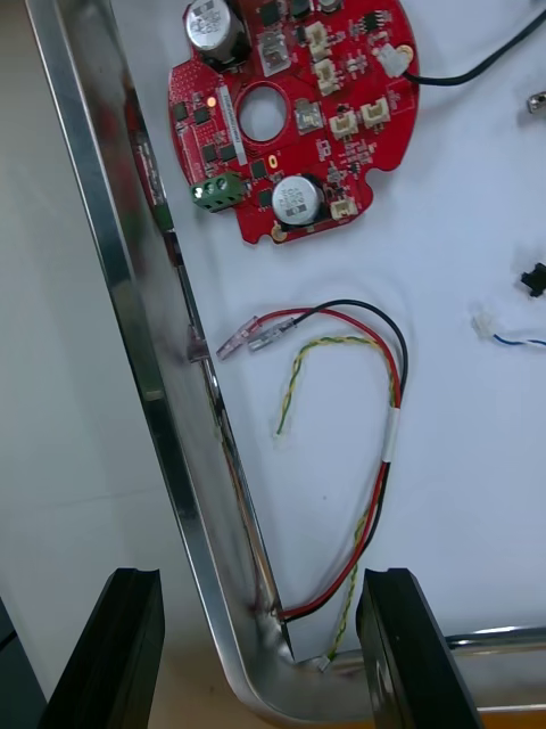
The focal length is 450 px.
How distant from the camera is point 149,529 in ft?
0.72

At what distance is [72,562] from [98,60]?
22.6cm

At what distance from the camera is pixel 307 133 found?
158 mm

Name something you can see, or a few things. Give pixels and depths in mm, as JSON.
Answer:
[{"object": "metal tray", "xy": [118, 261], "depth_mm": 157}]

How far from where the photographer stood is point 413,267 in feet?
0.57

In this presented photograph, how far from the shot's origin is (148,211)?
0.558 feet

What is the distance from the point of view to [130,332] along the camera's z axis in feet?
0.53

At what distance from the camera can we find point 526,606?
20.2 cm

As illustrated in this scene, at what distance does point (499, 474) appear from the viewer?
0.19 meters

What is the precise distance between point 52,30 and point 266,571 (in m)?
0.23

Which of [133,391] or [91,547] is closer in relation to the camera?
[133,391]

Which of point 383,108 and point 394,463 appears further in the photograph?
point 394,463

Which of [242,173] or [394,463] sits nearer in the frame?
[242,173]

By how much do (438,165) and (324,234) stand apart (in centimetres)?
4.8

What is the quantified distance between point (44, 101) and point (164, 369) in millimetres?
119

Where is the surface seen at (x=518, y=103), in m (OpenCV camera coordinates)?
(0.090, -0.092, 0.156)

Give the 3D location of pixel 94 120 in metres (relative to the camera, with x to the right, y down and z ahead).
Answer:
(-0.057, -0.082, 0.150)

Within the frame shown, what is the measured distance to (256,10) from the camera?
15.1 cm
